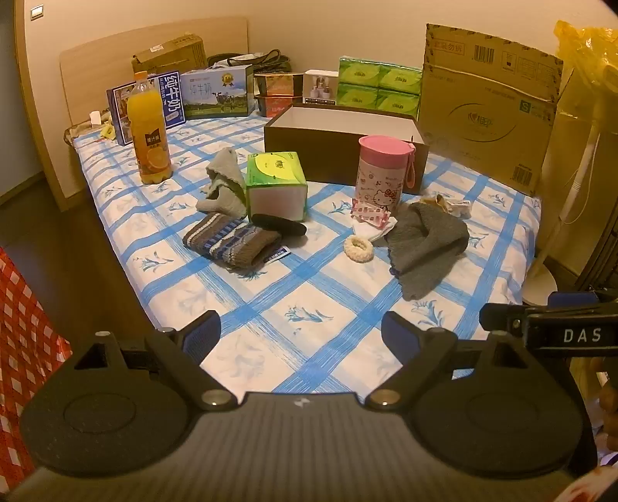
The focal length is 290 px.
Given the spot at pixel 232,37 and the spot at pixel 223,357, return the one farther from the camera.
the spot at pixel 232,37
Quick one: depth of the spot at pixel 191,90? Measure in inches.
38.0 inches
Check whether the distance from the camera to the spot at pixel 206,76 exceeds 10 inches.
yes
What is the depth separation between the spot at pixel 464,219 and the spot at pixel 70,233, the farther of the two? Measure in inches.
31.2 inches
How far away does the spot at pixel 132,48 sit from the point where this was shot? Measure in inches.
46.8 inches
